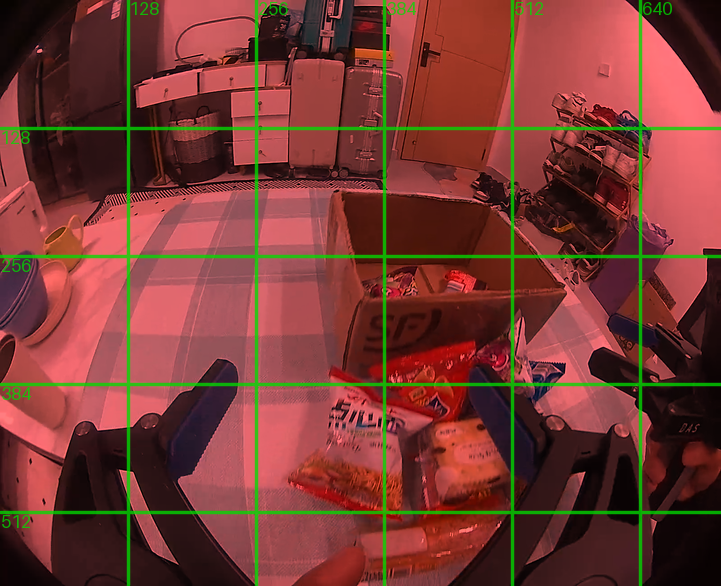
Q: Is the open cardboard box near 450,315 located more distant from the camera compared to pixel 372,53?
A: No
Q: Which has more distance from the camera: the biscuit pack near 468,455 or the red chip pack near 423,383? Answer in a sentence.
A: Of the red chip pack near 423,383 and the biscuit pack near 468,455, the more remote from the camera is the red chip pack.
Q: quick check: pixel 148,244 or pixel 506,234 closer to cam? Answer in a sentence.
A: Of pixel 148,244 and pixel 506,234, nearest the camera position is pixel 506,234.
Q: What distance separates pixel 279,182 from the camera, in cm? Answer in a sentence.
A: Along the camera's viewing axis, pixel 279,182 is 179.4 centimetres out.
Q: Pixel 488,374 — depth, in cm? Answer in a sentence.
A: The picture puts pixel 488,374 at a depth of 9.4 centimetres.
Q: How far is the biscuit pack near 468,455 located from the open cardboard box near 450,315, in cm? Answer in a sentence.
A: The straight-line distance between the biscuit pack near 468,455 and the open cardboard box near 450,315 is 11.7 centimetres.
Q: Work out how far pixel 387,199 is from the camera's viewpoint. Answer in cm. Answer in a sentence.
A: Pixel 387,199 lies at roughly 32.8 centimetres from the camera.
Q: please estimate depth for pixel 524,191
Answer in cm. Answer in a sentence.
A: The distance between the lens and pixel 524,191 is 202.1 centimetres.
